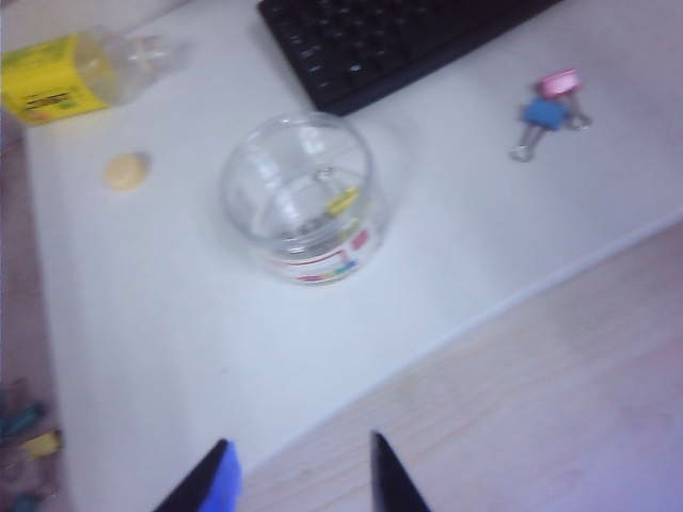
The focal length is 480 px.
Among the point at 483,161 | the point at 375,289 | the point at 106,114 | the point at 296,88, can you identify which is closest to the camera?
the point at 375,289

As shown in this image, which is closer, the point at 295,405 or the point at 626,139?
the point at 295,405

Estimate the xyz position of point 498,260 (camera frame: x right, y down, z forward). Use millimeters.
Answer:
(98, 2, 321)

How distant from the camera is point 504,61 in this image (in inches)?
15.30

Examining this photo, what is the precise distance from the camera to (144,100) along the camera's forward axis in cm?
46.7

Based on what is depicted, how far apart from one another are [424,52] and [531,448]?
0.302 m

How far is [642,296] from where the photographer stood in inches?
13.62

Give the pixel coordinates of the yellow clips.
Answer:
[342,202]

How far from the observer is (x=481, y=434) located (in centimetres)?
33.2

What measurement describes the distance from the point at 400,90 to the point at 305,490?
316 mm

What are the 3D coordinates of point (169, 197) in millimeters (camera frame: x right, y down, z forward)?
(-152, -50, 407)

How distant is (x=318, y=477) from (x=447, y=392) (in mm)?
109

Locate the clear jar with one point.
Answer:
(301, 198)

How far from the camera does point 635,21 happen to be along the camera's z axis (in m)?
0.375

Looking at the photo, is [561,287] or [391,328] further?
[561,287]

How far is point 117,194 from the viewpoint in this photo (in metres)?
0.421

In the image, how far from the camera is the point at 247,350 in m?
0.332

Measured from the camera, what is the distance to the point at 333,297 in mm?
336

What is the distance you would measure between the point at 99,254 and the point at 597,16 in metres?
0.442
